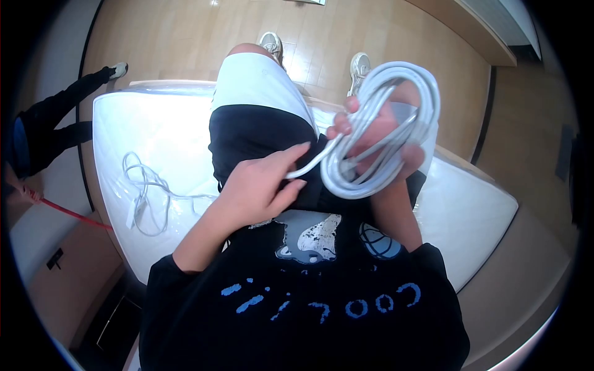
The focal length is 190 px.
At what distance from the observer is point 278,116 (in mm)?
306

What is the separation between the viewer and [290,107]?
32.5cm

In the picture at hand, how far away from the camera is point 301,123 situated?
1.107 ft

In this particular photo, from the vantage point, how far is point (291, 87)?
0.345 meters

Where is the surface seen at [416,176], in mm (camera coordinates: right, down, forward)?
(238, -11, 321)

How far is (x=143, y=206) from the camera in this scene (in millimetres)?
537

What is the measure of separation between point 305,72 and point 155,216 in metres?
0.884

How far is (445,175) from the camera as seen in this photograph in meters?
0.449

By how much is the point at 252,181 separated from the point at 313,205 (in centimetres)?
12.8

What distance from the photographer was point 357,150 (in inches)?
10.02

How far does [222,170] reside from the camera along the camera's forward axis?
0.327m

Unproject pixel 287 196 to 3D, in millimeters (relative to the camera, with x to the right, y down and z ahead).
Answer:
(-10, 19, 248)

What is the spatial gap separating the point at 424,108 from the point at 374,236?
203mm

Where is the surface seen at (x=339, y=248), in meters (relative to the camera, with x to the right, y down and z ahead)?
(0.068, 0.103, 0.274)

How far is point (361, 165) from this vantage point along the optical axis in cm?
25.2

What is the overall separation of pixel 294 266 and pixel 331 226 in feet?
0.271

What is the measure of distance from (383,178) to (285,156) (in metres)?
0.121

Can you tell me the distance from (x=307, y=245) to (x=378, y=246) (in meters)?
0.110
